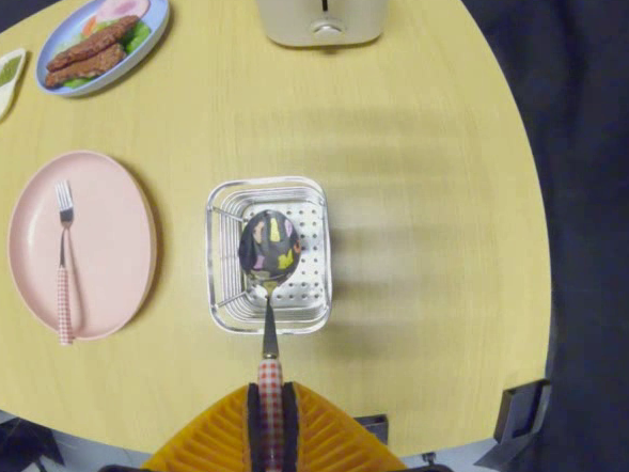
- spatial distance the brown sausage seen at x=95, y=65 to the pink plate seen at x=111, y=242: 0.236 m
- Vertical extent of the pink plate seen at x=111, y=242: 0.023 m
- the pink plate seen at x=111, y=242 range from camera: 0.314 m
